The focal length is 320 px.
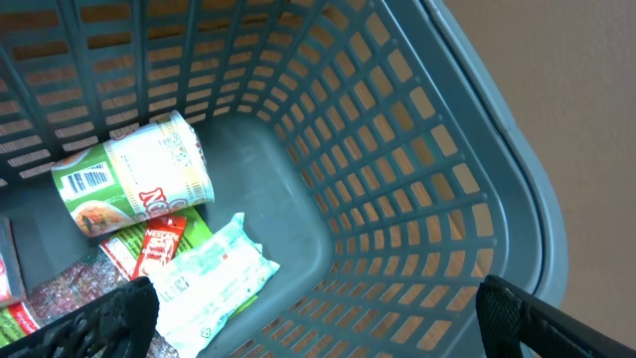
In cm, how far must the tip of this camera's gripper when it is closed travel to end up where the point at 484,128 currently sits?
16.7

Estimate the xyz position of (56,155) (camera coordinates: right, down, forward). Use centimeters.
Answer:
(-22.2, -2.0, 27.0)

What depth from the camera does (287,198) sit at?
1.330 ft

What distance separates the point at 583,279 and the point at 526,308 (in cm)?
52.0

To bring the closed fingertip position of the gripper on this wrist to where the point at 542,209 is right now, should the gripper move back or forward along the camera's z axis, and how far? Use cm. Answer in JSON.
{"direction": "forward", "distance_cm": 9.2}

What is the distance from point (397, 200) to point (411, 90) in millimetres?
107

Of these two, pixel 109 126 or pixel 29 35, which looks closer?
pixel 29 35

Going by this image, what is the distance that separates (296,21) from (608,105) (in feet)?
1.177

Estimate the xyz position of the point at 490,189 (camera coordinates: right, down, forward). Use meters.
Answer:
(0.114, 0.006, 0.213)

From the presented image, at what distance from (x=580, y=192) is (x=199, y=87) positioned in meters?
0.477

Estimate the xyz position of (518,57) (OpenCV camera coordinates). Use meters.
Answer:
(0.253, -0.155, 0.405)

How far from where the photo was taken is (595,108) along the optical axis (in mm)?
368

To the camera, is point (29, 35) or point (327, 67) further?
point (327, 67)

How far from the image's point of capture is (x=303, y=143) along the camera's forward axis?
0.376 meters

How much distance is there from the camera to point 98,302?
75 millimetres

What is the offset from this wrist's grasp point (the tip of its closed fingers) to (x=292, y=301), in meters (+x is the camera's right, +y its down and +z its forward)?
(-0.028, 0.102, 0.264)

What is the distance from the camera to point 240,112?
387mm

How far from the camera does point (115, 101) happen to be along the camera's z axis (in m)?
0.256

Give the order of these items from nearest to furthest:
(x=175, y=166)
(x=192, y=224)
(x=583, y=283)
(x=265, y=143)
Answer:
1. (x=175, y=166)
2. (x=192, y=224)
3. (x=265, y=143)
4. (x=583, y=283)

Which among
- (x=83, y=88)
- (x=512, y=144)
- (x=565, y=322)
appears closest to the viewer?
(x=565, y=322)

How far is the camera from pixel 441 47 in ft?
0.674

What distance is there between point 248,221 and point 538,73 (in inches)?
15.65

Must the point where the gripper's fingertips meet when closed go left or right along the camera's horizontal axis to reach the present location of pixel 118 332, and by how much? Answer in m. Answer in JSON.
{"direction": "left", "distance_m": 0.048}

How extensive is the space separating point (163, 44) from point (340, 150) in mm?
184

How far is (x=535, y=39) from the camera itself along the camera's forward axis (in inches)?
15.12

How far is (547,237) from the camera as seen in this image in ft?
0.599

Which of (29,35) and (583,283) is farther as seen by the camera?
(583,283)
